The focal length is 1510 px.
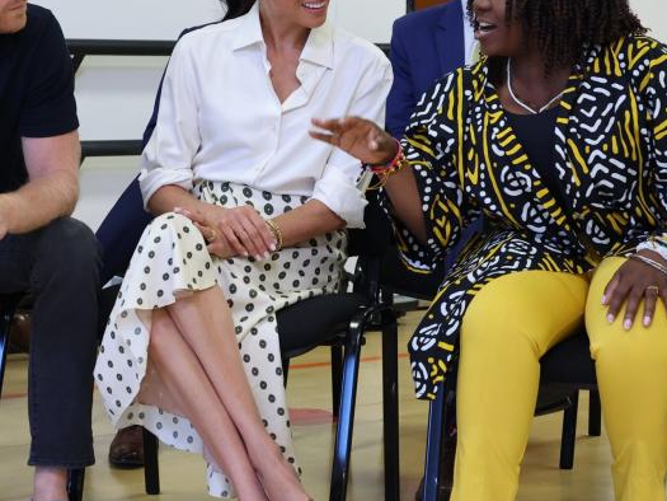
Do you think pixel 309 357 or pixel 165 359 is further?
pixel 309 357

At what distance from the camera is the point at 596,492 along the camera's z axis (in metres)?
3.40

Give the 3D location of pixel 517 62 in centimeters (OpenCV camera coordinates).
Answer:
(35, -36, 289)

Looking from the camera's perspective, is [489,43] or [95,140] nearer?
[489,43]

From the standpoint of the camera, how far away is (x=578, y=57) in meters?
2.83

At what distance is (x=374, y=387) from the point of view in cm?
459

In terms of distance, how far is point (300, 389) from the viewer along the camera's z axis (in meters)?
4.55

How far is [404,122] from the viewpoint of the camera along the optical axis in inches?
140

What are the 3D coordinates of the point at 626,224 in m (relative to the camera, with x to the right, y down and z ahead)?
(0.54, -0.05, 2.83)

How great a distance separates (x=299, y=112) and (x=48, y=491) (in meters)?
0.94

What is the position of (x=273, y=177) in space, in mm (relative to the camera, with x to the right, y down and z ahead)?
(-125, -153, 3153)

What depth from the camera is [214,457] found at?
2796 millimetres

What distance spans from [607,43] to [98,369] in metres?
1.14

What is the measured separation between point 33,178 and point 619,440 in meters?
1.27

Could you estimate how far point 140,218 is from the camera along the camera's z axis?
335cm

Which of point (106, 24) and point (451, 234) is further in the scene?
point (106, 24)

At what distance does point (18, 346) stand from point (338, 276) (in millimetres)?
1905

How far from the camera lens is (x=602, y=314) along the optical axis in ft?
8.57

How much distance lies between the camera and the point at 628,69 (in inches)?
110

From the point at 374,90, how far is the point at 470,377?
878 mm

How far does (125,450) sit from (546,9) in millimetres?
1471
